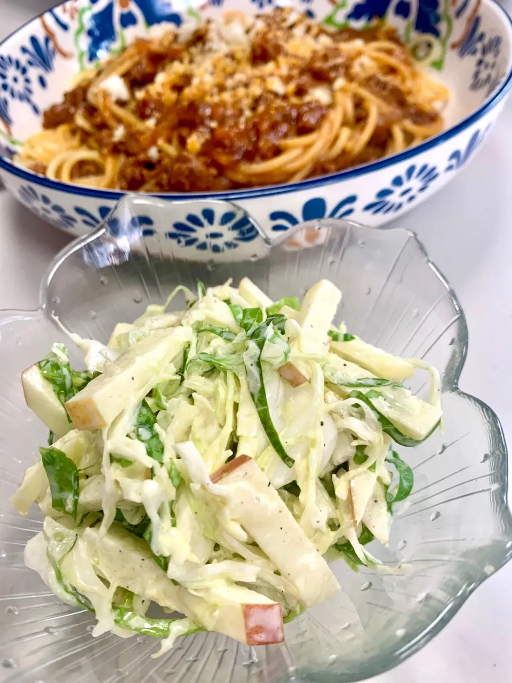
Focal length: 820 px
Determine whether the point at (x=10, y=373) or the shredded cabbage near (x=190, y=452) is closer to the camera.

I'd say the shredded cabbage near (x=190, y=452).

Determine whether the spaghetti near (x=238, y=107) or the green herb strip near (x=263, y=402) is closer to the camera.

I'd say the green herb strip.

Determine whether the point at (x=482, y=314) or the point at (x=16, y=522) is closer to the camera.

I'd say the point at (x=16, y=522).

Estimate depth: the point at (x=57, y=283).

I'd say 25.3cm.

Calculate the distance from the green herb strip near (x=263, y=402) to the shredded cabbage near (x=190, y=452).

Roughly 2.5cm in a straight line.

